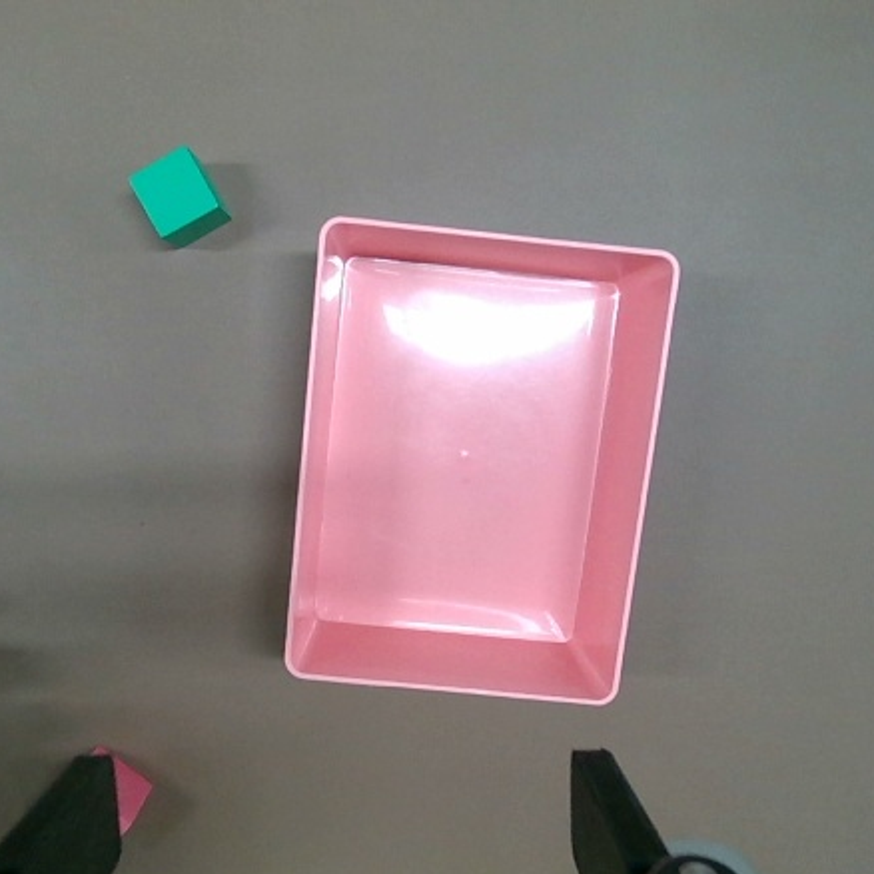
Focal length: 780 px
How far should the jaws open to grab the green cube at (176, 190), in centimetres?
5 cm.
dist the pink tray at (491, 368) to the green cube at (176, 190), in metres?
0.27 m.
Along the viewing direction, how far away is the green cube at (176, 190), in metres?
0.56 m.
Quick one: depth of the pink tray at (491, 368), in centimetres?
63 cm.
